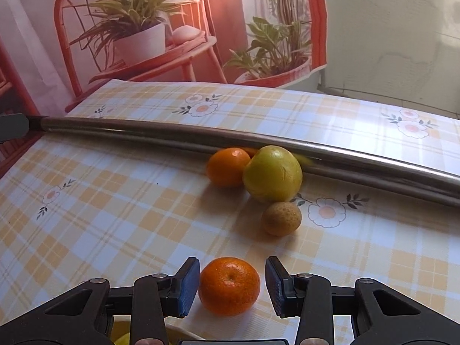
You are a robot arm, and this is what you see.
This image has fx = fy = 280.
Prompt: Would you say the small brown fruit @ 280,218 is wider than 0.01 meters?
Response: yes

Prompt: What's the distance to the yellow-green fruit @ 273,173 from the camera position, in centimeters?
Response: Roughly 20.6 centimeters.

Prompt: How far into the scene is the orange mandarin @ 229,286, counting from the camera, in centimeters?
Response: 16.3 centimeters.

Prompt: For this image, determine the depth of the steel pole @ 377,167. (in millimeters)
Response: The camera is 206 millimeters from the steel pole @ 377,167.

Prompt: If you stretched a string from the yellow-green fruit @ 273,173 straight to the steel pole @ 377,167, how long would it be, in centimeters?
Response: ~8.8 centimeters

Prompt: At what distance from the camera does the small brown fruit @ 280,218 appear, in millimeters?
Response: 198 millimeters from the camera.

